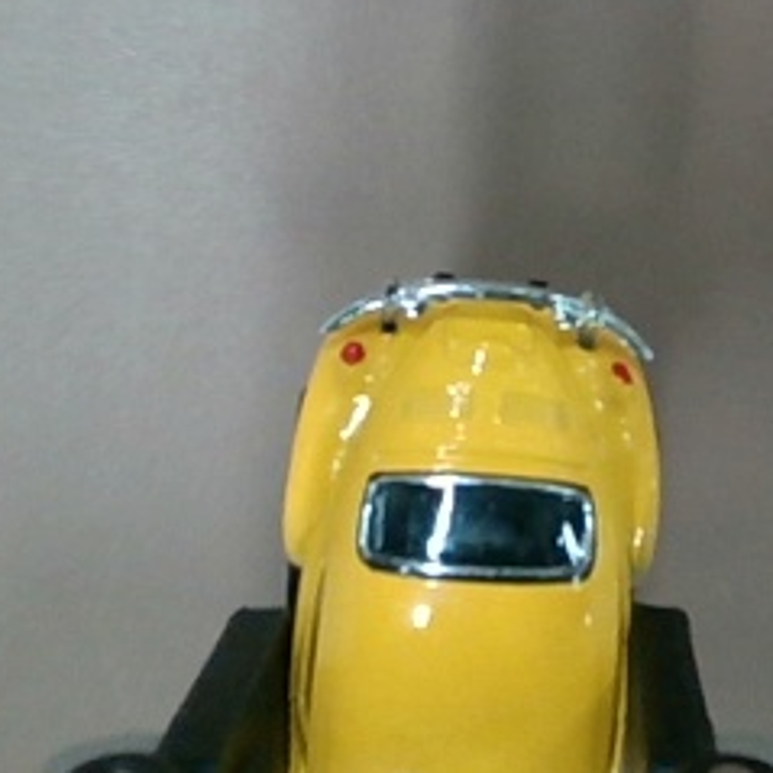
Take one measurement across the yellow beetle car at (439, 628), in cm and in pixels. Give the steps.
Physical span ≈ 3.8 cm
Endpoints: (295, 617), (624, 643)
Span in pixels = √((624 − 295)² + (643 − 617)²) = 330 px
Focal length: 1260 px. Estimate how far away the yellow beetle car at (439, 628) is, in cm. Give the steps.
Distance = focal length × physical span / span in pixels = 1260 × 3.8 / 330 = 14.5 cm
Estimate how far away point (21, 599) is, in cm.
26.3
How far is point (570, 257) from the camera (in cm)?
26.3
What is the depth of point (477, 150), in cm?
25.7
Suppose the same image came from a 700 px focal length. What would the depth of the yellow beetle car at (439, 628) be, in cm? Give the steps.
Distance = focal length × physical span / span in pixels = 700 × 3.8 / 330 = 8.1 cm
